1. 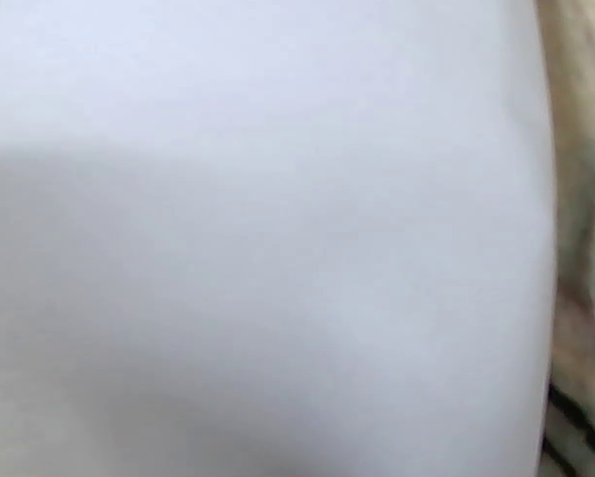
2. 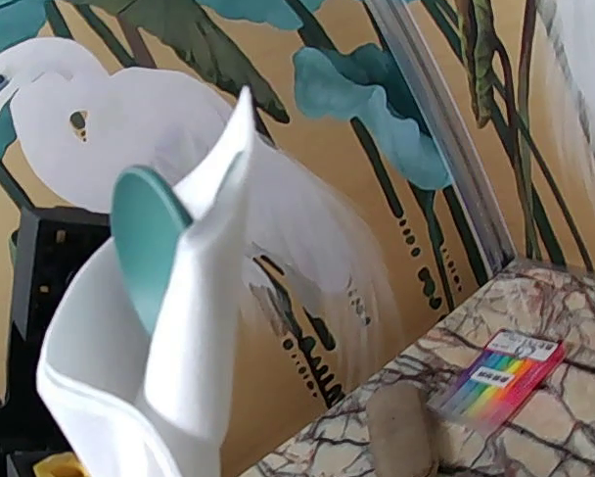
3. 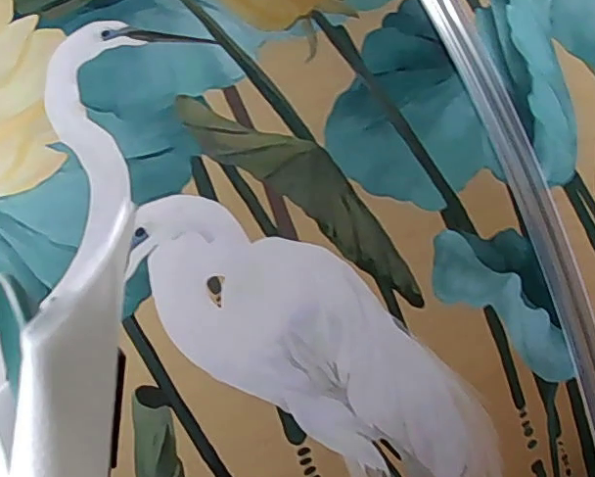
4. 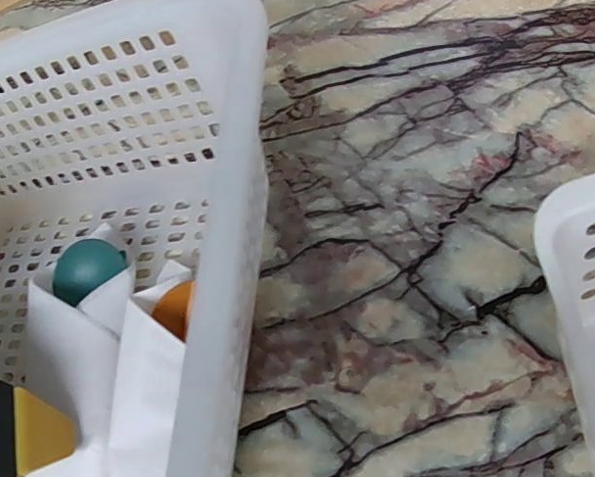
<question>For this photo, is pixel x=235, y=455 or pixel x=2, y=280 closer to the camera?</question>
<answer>Pixel x=235, y=455.</answer>
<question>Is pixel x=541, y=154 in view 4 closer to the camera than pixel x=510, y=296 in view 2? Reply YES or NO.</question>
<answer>YES.</answer>
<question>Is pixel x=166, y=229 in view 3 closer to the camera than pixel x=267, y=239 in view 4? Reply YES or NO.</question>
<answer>NO.</answer>
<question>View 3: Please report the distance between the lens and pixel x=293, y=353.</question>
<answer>~28.9 inches.</answer>
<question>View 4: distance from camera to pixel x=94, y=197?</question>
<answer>~14.5 inches.</answer>
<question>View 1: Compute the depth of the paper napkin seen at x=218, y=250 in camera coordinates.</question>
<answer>~2.7 inches.</answer>
